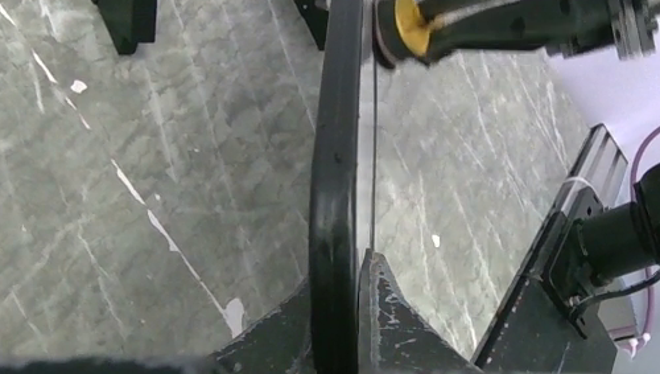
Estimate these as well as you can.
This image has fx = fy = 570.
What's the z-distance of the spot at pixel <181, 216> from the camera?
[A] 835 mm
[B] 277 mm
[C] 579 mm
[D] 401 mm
[B]
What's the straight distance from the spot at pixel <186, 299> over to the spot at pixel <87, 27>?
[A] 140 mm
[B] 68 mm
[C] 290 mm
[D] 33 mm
[A]
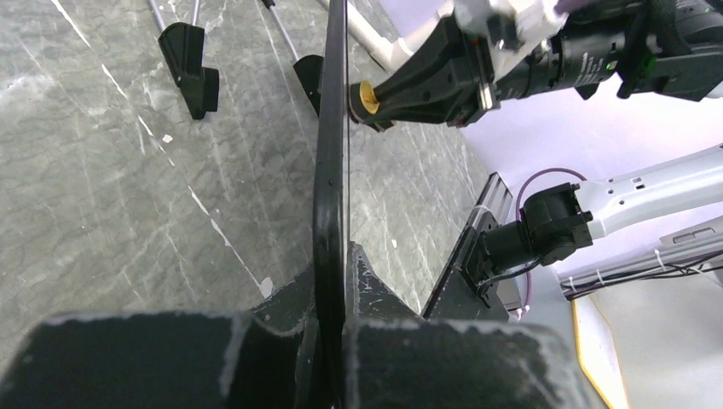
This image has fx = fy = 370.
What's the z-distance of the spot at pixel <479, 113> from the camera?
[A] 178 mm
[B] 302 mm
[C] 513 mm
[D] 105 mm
[B]
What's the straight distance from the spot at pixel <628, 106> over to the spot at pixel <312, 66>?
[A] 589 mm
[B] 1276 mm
[A]
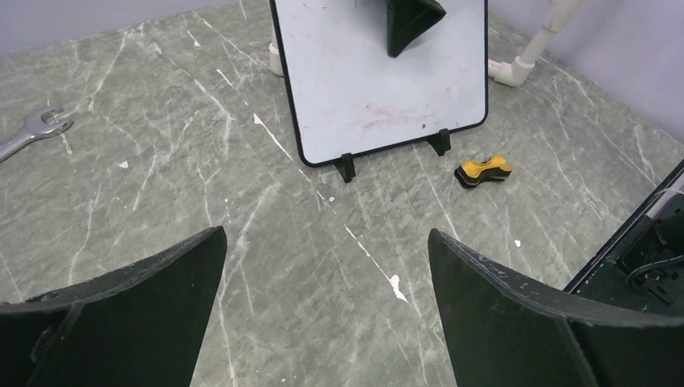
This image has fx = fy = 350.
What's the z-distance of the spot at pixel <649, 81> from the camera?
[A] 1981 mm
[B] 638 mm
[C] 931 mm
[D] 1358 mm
[B]
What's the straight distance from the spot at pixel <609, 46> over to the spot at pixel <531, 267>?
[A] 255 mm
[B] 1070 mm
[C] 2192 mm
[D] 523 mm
[D]
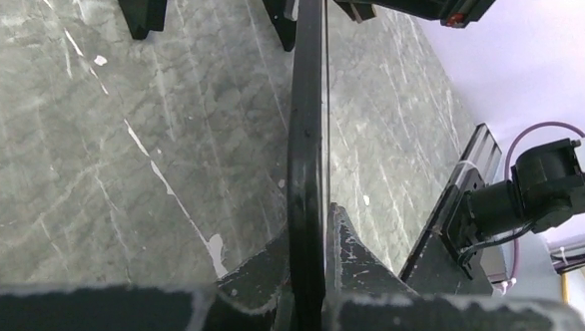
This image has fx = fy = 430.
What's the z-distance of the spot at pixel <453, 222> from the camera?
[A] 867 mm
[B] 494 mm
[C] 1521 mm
[B]
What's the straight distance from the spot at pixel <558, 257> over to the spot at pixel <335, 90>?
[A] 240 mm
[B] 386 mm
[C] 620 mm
[C]
